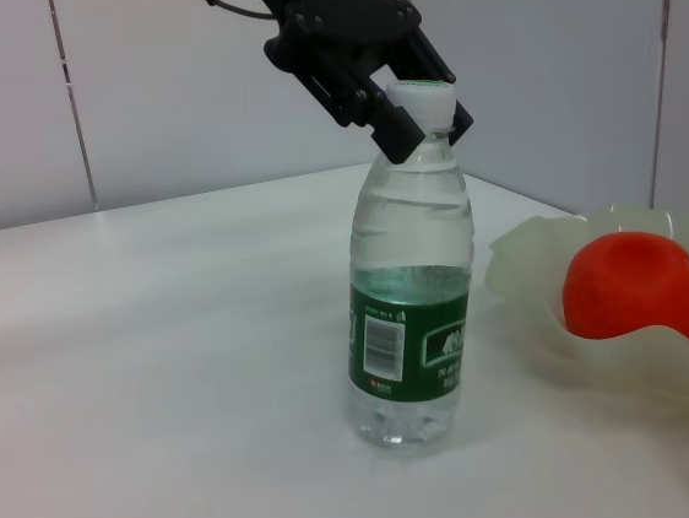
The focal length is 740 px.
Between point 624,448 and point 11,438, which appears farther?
point 11,438

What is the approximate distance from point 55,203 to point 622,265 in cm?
62.2

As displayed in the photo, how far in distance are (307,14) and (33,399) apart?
292mm

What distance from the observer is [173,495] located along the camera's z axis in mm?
366

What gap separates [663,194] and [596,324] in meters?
0.213

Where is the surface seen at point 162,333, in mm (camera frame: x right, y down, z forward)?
(-130, 53, 535)

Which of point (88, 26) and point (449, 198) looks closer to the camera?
point (449, 198)

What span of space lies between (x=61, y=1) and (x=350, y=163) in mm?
369

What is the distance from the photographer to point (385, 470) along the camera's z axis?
36.9cm

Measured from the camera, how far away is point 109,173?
33.12 inches

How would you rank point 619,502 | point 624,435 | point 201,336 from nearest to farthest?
1. point 619,502
2. point 624,435
3. point 201,336

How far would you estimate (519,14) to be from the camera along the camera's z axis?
71.2cm

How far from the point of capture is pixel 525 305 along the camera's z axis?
1.544 feet

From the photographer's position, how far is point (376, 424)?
0.384 meters

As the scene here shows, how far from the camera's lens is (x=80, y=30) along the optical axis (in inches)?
30.92

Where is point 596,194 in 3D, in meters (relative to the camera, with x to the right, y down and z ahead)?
(0.227, -0.058, 0.669)

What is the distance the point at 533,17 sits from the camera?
694 millimetres

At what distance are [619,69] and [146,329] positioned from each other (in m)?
0.428

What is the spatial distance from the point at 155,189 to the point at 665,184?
1.794ft

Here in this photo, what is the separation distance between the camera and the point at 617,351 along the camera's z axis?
15.57 inches

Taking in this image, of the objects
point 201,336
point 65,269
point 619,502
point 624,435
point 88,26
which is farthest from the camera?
point 88,26

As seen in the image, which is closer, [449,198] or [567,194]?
[449,198]

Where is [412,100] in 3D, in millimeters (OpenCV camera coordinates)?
(30, -71, 333)
